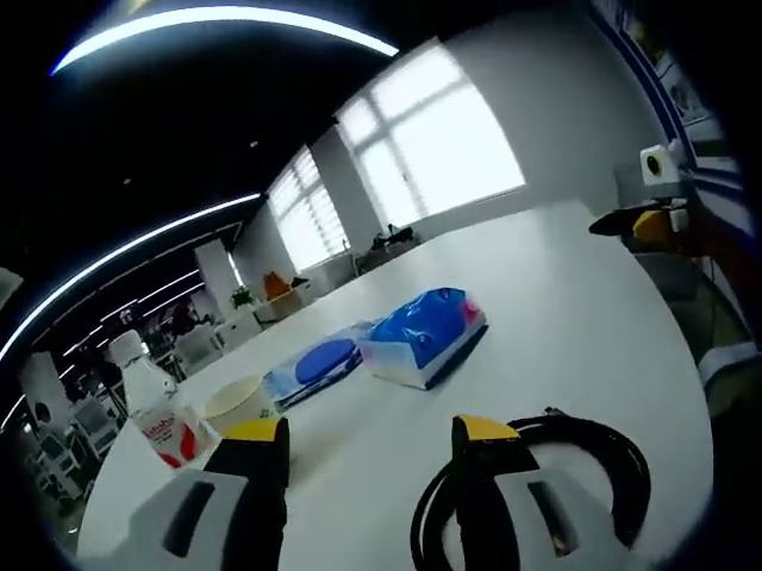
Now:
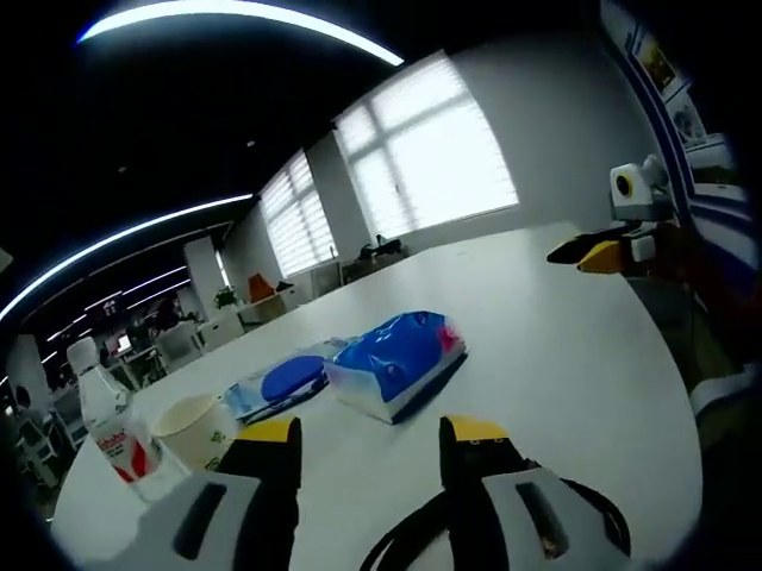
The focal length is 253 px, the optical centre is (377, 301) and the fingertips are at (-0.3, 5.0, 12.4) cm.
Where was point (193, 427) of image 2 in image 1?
[242, 406]
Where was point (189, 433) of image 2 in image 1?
[237, 413]
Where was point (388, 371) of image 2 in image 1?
[421, 341]
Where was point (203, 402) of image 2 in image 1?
[251, 382]
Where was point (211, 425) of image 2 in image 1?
[259, 403]
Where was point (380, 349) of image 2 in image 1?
[411, 321]
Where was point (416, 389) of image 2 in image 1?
[445, 357]
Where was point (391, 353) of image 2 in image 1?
[421, 325]
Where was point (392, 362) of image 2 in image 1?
[423, 332]
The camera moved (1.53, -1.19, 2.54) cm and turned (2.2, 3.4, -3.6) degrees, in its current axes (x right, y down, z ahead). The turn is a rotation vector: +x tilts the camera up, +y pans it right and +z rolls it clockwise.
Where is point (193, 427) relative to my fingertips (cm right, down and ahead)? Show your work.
In image 1: (242, 406)
Lens distortion: too large to triangulate
Depth by eye ≈ 13.9 cm
Right of the camera ≈ -14.3 cm
Down from the camera ≈ 9.8 cm
Offset = (right, down, depth) - fingertips = (-14.3, 9.8, 13.9) - (-0.3, 5.0, 12.4) = (-14.0, 4.8, 1.5) cm
Between the fingers? no
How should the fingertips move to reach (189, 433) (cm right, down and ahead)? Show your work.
In image 1: (237, 413)
Lens distortion: too large to triangulate
Depth by eye ≈ 13.5 cm
Right of the camera ≈ -14.6 cm
Down from the camera ≈ 10.2 cm
Offset = (right, down, depth) - fingertips = (-14.6, 10.2, 13.5) - (-0.3, 5.0, 12.4) = (-14.3, 5.2, 1.1) cm
Between the fingers? no
